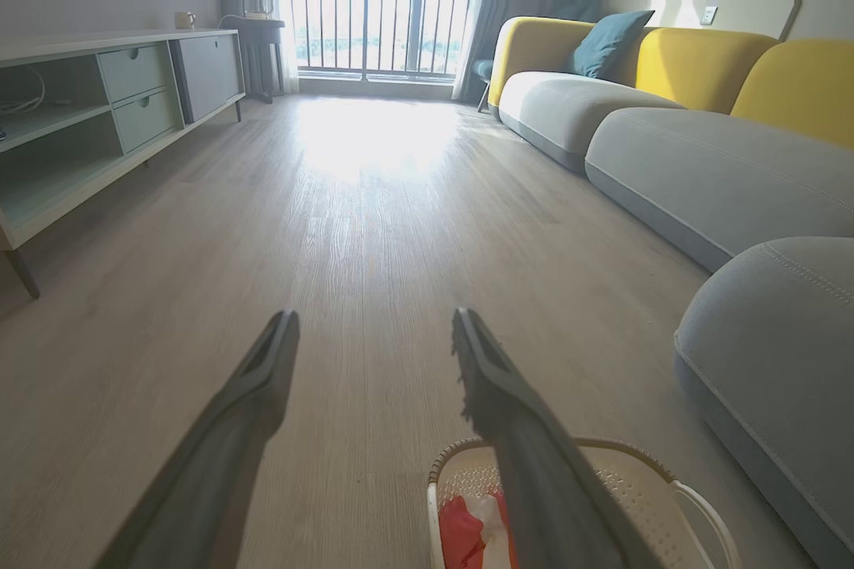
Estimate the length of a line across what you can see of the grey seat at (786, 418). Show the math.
True size ≈ 39.8 cm
Opposite edges: (786, 238), (786, 523)
Size in the image = 523 − 238 = 285 px
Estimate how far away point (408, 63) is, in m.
3.574
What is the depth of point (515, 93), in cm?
241.4
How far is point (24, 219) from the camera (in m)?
0.831
